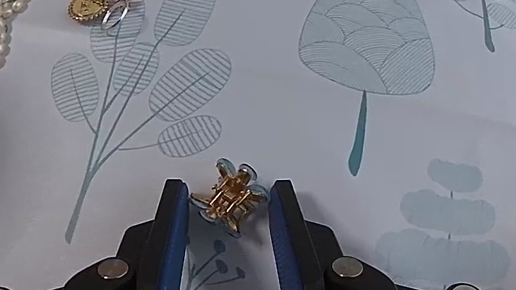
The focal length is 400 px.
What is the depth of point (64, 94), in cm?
15.2
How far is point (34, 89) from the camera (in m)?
0.154
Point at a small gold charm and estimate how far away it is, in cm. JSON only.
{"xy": [235, 194], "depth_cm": 12.4}
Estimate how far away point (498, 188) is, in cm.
12.3
